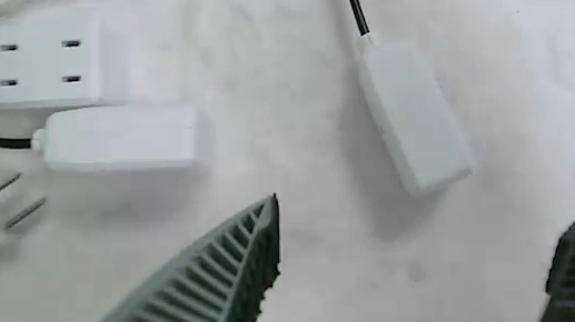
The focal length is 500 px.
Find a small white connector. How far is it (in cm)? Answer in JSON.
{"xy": [150, 137], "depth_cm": 14.8}
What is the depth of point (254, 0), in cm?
17.3
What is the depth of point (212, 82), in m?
0.17
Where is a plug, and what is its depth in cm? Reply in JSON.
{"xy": [65, 62], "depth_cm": 15.9}
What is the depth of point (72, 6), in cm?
17.7
